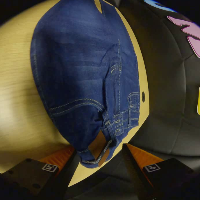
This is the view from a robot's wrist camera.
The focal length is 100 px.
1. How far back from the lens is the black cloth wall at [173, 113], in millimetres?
Close to 366 millimetres.
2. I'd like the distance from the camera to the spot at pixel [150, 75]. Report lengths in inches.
The depth is 17.3 inches.
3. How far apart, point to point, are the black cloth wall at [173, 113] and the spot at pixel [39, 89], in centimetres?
roughly 53.1 centimetres
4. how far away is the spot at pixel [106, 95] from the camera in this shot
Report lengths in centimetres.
About 14.5 centimetres from the camera.
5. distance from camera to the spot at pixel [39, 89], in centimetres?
The spot at pixel [39, 89] sits about 8.5 centimetres away.
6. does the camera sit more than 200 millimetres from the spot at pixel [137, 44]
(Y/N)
Y
